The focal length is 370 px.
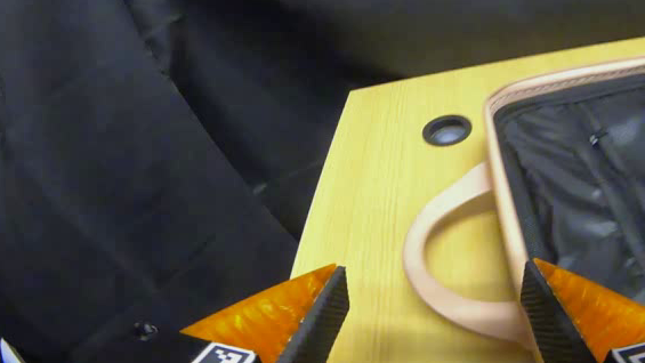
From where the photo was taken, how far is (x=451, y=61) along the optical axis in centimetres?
40.2

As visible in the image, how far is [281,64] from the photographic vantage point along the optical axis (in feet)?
1.51

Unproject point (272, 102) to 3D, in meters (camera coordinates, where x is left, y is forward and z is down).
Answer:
(0.075, 0.504, -0.123)

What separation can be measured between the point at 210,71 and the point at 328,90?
0.17 meters

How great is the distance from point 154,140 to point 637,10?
0.67 metres

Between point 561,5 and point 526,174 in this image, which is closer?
point 526,174

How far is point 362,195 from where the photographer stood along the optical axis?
0.31m

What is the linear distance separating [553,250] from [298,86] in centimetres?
39.7

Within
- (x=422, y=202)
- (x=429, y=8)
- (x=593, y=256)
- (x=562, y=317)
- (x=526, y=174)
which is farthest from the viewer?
(x=429, y=8)

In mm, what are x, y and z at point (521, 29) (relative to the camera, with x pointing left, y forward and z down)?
(-229, 345, -205)

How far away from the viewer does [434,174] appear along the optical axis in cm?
29.3

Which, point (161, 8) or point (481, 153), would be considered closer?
point (481, 153)

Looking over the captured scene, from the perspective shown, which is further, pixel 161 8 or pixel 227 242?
pixel 227 242

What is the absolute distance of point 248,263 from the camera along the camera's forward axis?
571 mm

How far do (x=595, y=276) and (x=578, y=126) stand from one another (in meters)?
0.14

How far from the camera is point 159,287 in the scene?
497mm

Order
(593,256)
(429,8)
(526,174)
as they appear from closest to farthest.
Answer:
(593,256) < (526,174) < (429,8)

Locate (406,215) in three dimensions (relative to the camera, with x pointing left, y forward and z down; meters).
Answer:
(-0.063, 0.269, 0.030)

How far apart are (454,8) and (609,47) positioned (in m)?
0.22

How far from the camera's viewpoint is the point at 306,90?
483 mm

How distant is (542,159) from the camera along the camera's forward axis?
8.48 inches

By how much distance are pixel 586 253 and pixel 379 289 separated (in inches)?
5.19

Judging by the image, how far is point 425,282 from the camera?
0.689 feet
